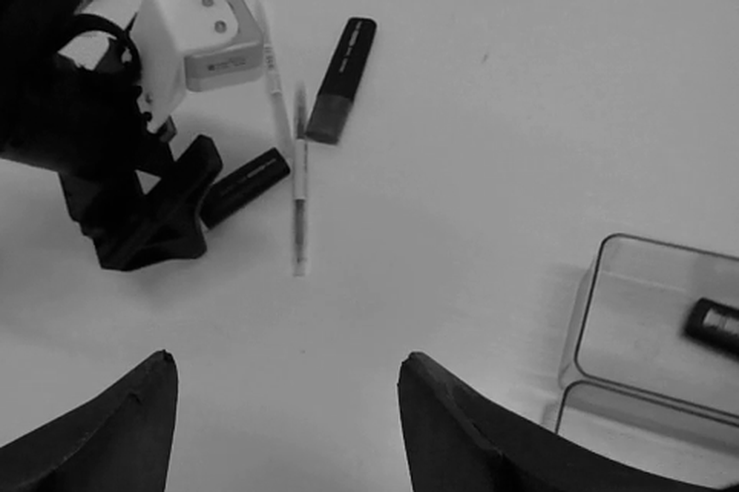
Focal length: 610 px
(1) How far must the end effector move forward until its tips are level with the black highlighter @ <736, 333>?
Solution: 103 mm
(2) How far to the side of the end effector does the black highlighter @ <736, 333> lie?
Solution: right 237 mm
